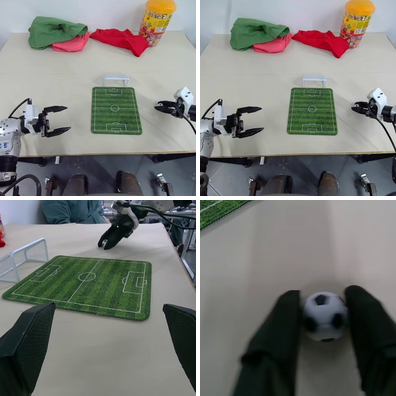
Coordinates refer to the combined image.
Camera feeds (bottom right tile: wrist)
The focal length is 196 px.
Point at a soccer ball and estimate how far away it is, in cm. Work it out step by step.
Pixel: (325, 315)
Endpoints: (323, 292), (327, 341)
Apparent size = √((327 − 323)² + (341 − 292)²) = 49 px
Physical size ≈ 2.1 cm
Depth = focal length × physical size ÷ apparent size = 196 × 2.1 ÷ 49 = 8.4 cm
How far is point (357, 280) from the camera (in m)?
0.108
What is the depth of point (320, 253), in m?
0.114
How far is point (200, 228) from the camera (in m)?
0.111
